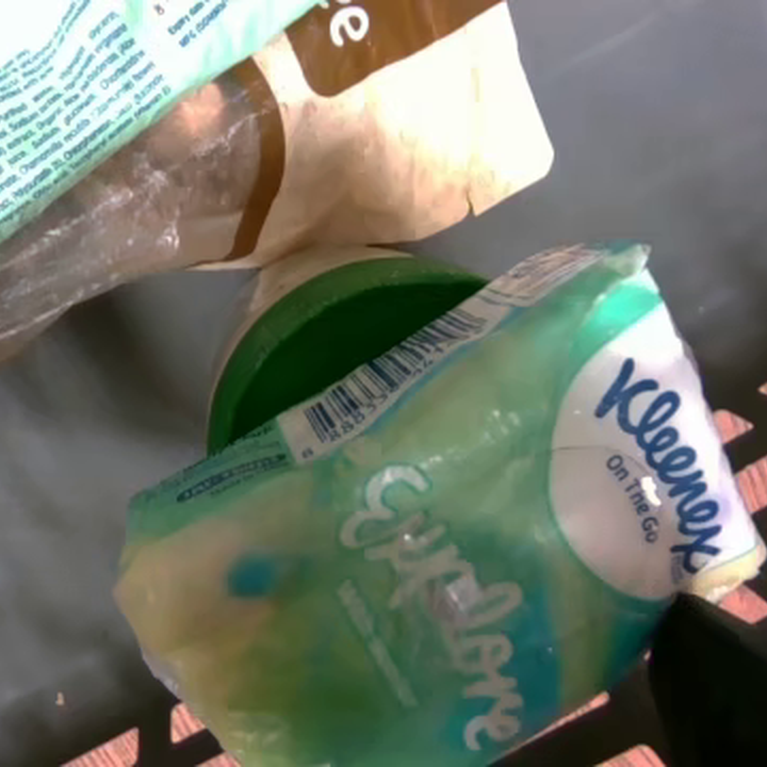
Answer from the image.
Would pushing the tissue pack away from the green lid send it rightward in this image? Yes.
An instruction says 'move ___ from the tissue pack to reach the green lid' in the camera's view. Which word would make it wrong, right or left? Right.
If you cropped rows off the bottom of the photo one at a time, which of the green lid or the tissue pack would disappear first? The tissue pack.
